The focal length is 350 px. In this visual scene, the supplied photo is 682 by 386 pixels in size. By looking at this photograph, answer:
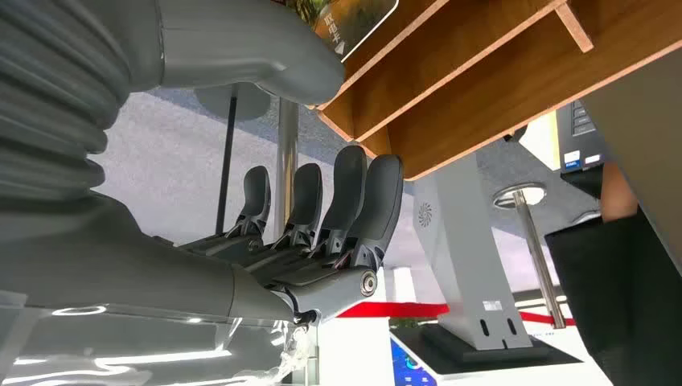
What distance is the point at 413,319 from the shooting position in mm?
1177

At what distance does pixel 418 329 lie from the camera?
3.859 feet
